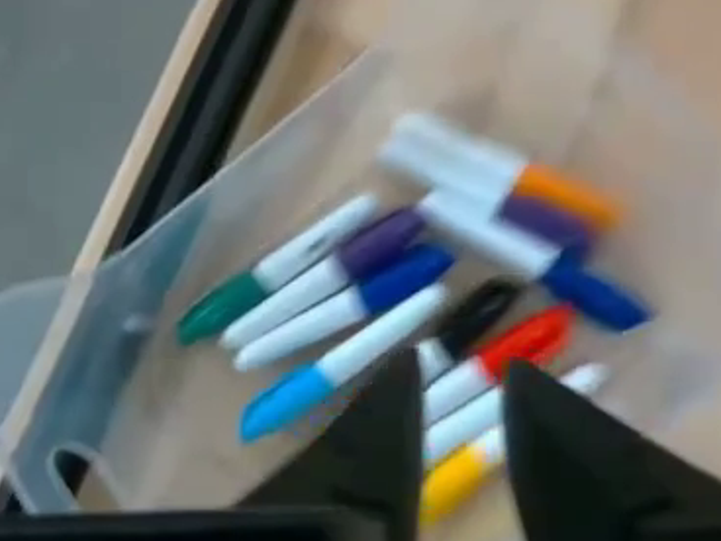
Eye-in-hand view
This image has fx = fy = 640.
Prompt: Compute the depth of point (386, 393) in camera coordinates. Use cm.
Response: Approximately 8.9cm.

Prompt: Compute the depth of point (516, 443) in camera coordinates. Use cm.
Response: Approximately 9.3cm.

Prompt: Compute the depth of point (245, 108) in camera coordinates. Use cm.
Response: Approximately 25.1cm.

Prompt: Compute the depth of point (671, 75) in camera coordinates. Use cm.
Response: Approximately 22.2cm.

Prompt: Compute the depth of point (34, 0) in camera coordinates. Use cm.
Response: Approximately 115.0cm.

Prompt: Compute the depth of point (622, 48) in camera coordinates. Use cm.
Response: Approximately 22.7cm.

